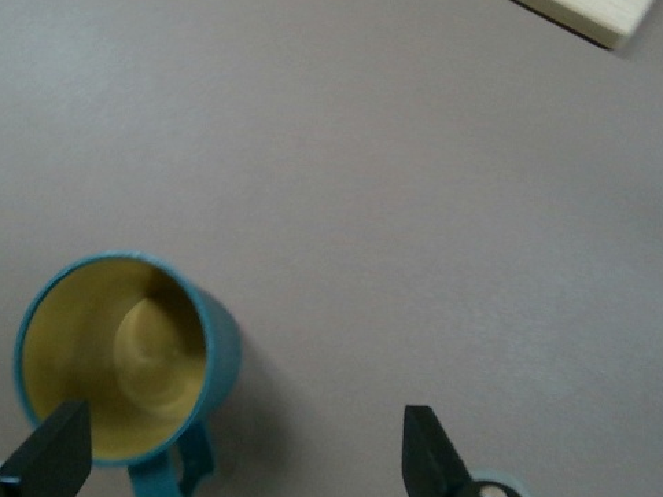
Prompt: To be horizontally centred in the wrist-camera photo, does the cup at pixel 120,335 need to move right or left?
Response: right

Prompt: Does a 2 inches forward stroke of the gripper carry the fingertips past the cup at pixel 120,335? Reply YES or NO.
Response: NO

